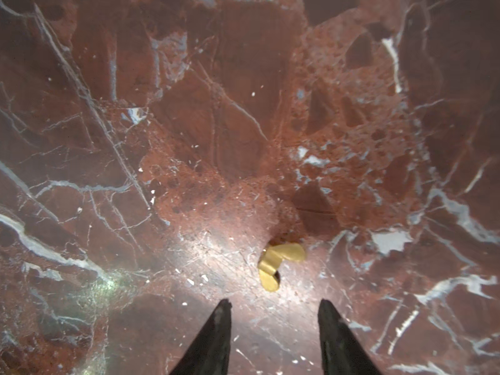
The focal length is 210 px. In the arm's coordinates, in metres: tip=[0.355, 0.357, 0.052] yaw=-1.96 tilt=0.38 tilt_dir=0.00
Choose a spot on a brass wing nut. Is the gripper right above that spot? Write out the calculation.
Brass wing nut: at (270, 258)
Going straight down, the gripper lands at: (285, 265)
Offset right in the picture ≈ -0.007 m
Offset up in the picture ≈ 0.009 m
Picture right, in the arm's axes = (cos(yaw), sin(yaw)) = (cos(-1.96), sin(-1.96)) = (-0.379, -0.925)
Picture up, in the arm's axes = (-sin(yaw), cos(yaw)) = (0.925, -0.379)
Move = offset right * picture right + offset up * picture up = -0.007 * (-0.379, -0.925) + 0.009 * (0.925, -0.379) = (0.011, 0.003) m
Goal = tip + move = (0.355, 0.357) + (0.011, 0.003) = (0.366, 0.360) m
Length of the move = sqrt(0.011^2 + 0.003^2) = 0.011 m
Lined up (within 0.02 m)? 0.011 < 0.02, so yes
